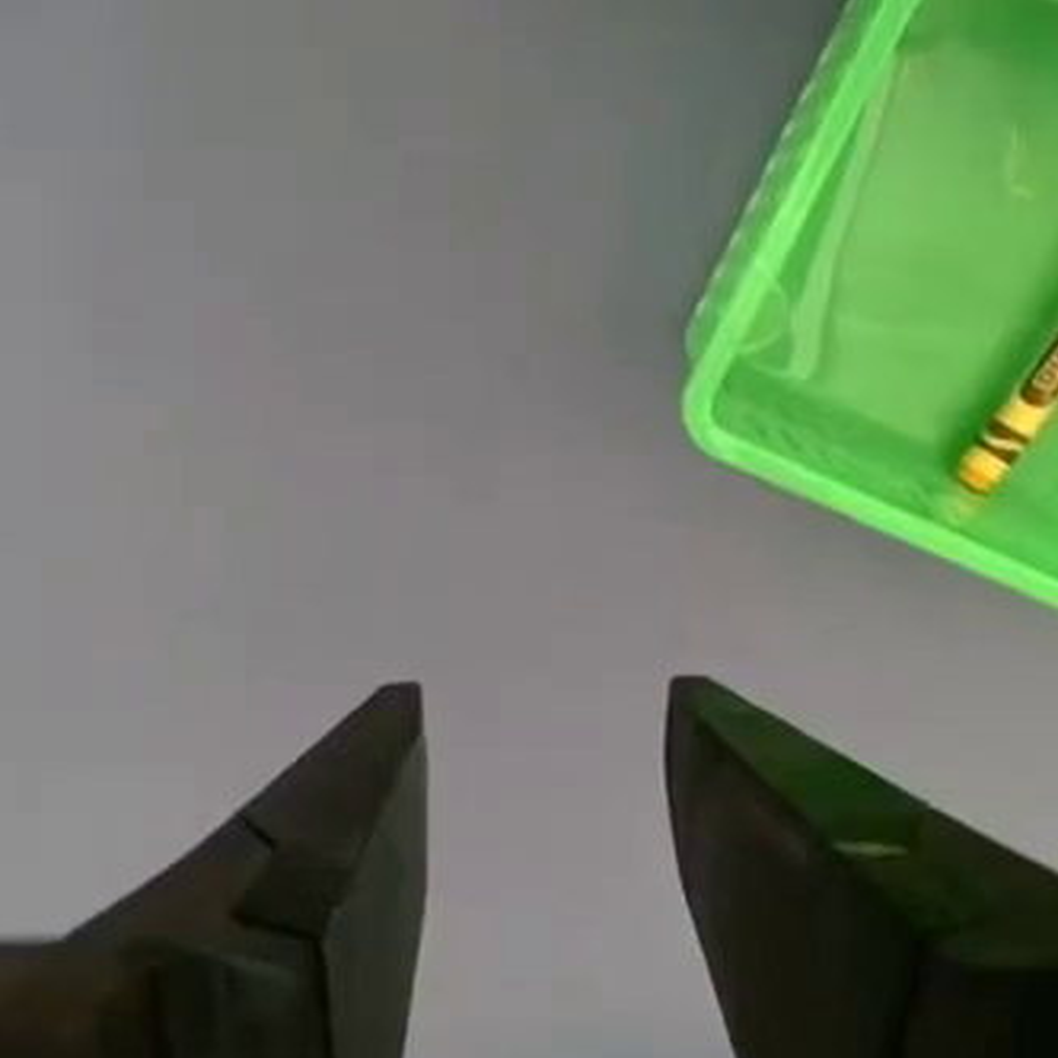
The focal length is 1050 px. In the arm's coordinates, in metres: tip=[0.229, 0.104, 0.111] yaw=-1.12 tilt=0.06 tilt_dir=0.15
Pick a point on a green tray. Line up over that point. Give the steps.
Green tray: pixel (1005, 113)
Spot straight below the gripper: (493, 491)
Gap right in the image ≈ 0.098 m
Gap up in the image ≈ 0.074 m
Image right, in the arm's axes = (cos(yaw), sin(yaw)) = (cos(-1.12), sin(-1.12)) = (0.436, -0.900)
Image up, in the arm's axes = (-sin(yaw), cos(yaw)) = (0.900, 0.436)
Move = gap right × image right + gap up × image up = 0.098 × (0.436, -0.900) + 0.074 × (0.900, 0.436) = (0.109, -0.056) m
Goal = tip + move = (0.229, 0.104) + (0.109, -0.056) = (0.338, 0.048) m
Distance to move = √(0.109² + (-0.056)²) = 0.123 m
Lined up before moving (within 0.02 m)? 0.123 ≥ 0.02, so no
